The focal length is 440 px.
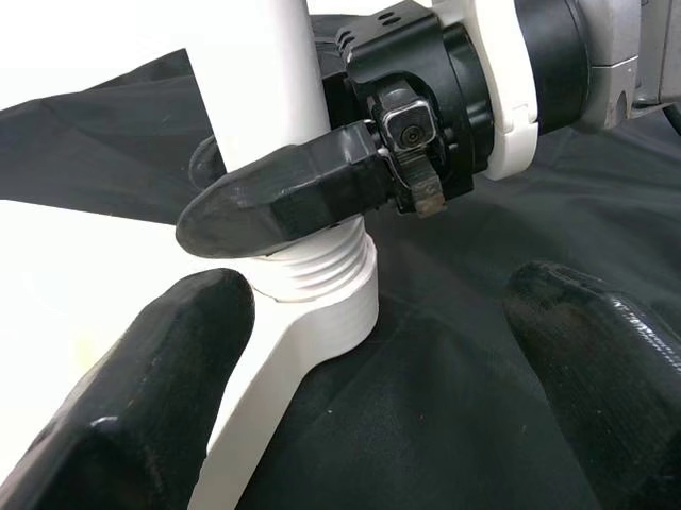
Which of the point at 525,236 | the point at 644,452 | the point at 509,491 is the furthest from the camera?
the point at 525,236

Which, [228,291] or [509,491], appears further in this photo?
[509,491]

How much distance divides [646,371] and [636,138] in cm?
33.6

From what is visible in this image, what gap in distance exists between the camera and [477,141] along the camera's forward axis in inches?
4.80

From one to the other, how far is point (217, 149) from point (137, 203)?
212mm

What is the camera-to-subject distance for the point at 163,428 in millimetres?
61

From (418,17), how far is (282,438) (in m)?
0.165

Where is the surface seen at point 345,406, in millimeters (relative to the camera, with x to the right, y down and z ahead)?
(1, 66, 188)

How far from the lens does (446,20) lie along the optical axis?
119 mm

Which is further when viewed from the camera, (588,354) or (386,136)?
(386,136)

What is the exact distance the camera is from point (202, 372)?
2.83 inches

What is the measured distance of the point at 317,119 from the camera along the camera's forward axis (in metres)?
0.130

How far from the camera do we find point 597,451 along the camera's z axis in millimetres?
70

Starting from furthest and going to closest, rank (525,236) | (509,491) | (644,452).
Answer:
(525,236), (509,491), (644,452)

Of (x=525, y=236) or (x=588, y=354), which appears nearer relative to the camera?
(x=588, y=354)

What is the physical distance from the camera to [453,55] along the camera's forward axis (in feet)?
0.377

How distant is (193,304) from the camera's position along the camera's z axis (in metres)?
0.077

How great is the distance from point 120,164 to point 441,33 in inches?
14.01

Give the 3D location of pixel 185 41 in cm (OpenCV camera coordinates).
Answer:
(-4.3, -5.9, 11.9)

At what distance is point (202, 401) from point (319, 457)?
116 mm

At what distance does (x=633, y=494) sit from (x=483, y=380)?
0.421 feet

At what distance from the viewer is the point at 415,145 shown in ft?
0.373

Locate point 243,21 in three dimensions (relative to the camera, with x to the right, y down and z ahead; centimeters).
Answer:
(-2.6, -6.1, 11.4)
